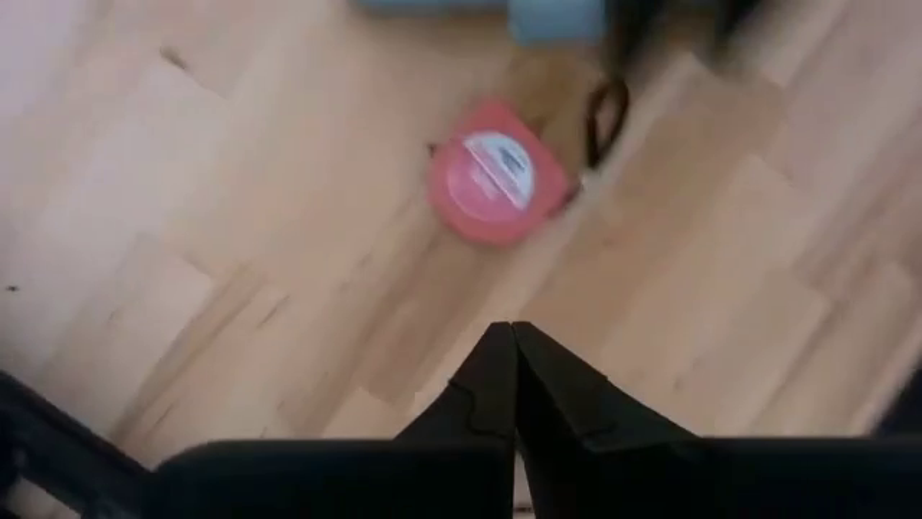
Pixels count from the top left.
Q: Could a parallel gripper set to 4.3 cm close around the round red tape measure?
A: no
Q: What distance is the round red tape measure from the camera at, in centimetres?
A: around 22.5 cm
